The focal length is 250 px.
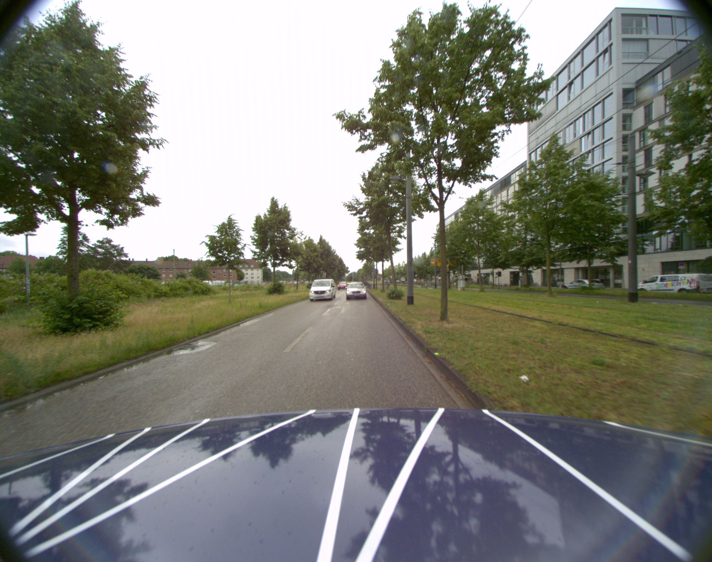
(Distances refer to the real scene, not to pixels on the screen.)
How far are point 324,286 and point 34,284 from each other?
59.7 ft

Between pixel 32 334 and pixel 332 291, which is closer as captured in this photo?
pixel 32 334

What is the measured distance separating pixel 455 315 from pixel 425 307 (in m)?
2.86

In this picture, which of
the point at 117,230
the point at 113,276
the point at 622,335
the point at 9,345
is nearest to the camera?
the point at 622,335

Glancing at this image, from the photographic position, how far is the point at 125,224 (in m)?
9.83

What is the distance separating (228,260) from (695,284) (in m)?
37.4

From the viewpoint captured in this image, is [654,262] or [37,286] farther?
[654,262]

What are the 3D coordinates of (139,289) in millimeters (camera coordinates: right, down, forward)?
(-18463, 501, 21162)

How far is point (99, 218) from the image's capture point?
891 cm

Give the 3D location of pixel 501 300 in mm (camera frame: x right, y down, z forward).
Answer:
(9770, 1149, 16903)

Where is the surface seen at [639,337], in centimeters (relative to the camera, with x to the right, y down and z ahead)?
(691, 132, 613)

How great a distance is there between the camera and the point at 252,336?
814cm

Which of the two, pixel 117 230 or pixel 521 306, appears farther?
pixel 521 306

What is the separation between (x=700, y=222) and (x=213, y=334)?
30.1 metres

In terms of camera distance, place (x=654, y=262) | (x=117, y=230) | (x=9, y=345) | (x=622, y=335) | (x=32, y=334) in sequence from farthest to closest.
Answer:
(x=654, y=262) > (x=117, y=230) > (x=32, y=334) > (x=9, y=345) > (x=622, y=335)

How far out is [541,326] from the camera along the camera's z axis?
316 inches

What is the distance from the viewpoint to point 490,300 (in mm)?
17315

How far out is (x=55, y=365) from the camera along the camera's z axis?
4.17 m

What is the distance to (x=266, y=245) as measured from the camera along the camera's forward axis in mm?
26445

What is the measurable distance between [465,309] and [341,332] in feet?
25.1

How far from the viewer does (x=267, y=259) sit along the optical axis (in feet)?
94.9

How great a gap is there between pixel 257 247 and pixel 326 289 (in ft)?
42.9

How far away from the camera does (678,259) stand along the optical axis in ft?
99.5
